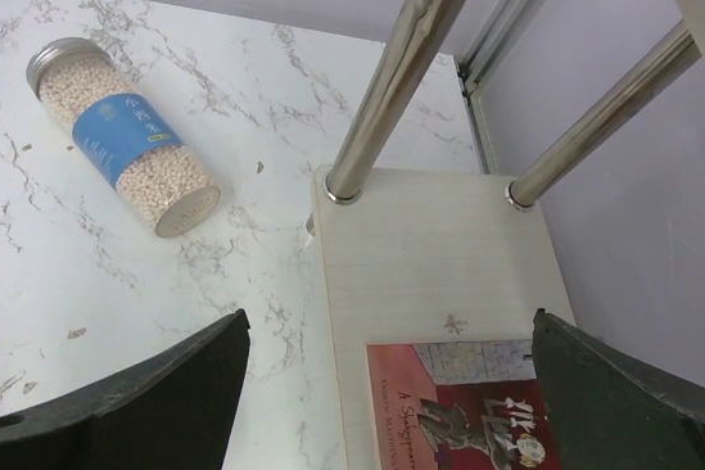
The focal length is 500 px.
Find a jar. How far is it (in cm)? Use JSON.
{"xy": [136, 152], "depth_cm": 33.9}
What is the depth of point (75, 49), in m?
0.355
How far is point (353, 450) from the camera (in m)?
0.297
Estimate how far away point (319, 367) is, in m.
0.378
